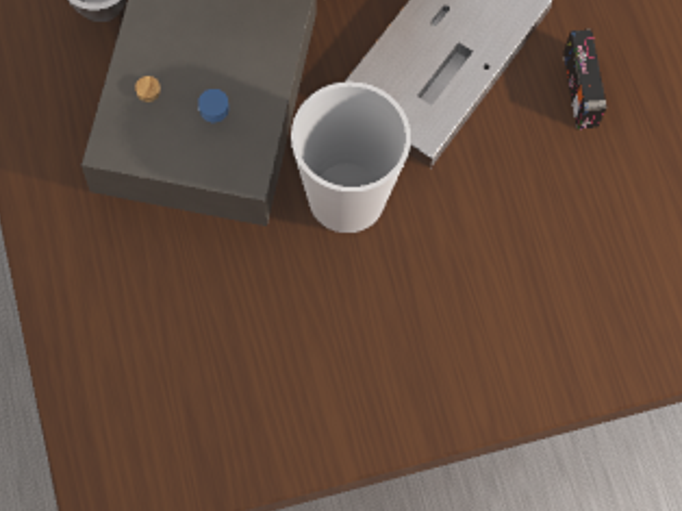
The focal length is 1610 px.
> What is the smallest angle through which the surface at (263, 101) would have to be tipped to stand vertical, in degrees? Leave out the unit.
90
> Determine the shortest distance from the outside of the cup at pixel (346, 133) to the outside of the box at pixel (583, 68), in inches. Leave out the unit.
5.3
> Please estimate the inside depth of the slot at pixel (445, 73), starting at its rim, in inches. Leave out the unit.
0.6
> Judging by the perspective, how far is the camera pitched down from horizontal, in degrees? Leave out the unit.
71
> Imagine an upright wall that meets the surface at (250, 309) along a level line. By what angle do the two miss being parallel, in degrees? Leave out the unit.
90
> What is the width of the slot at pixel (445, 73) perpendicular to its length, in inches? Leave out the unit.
0.5
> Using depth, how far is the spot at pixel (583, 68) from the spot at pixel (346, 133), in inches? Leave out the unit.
6.5
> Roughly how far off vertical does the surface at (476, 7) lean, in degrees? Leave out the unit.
90
